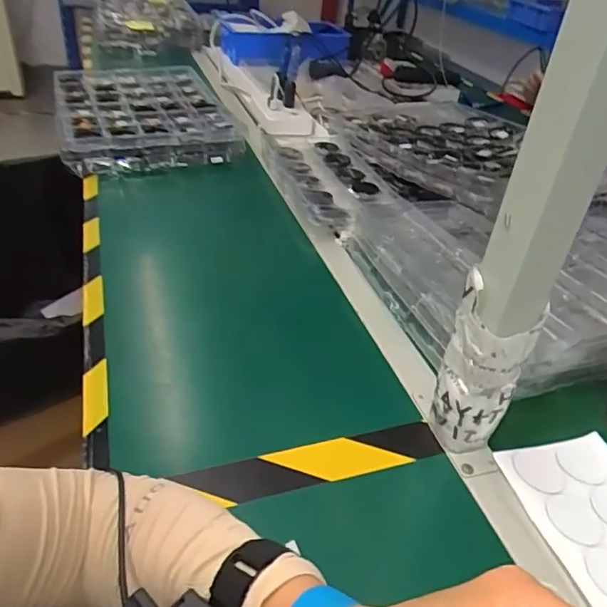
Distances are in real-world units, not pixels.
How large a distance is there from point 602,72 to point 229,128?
718 mm

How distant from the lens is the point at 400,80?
1.343 m

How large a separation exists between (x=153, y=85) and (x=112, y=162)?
13.12 inches

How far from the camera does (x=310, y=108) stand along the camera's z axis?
1080mm

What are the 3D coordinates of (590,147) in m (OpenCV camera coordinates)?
(0.170, -0.093, 0.313)

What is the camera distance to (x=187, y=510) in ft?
0.980

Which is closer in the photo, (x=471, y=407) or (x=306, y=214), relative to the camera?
(x=471, y=407)

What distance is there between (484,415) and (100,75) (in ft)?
3.493

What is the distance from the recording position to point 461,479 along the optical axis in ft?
1.488

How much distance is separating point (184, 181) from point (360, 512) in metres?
0.632

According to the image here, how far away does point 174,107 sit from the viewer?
100.8 cm

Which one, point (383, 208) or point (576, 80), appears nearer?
point (576, 80)

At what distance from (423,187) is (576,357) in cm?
37.4

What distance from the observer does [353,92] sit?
3.713 feet

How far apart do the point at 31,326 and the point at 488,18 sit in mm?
2127

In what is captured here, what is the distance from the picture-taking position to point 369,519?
1.472ft

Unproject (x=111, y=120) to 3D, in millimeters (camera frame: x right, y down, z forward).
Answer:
(-341, -324, 940)

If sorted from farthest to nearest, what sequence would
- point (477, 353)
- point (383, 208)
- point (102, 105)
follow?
1. point (102, 105)
2. point (383, 208)
3. point (477, 353)

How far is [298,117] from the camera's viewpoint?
3.361 ft

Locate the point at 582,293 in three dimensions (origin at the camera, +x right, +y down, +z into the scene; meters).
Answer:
(0.290, -0.010, 0.551)

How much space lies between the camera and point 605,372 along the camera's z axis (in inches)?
21.32

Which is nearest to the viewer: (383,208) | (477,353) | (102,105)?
(477,353)

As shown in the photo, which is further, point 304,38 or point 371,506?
point 304,38
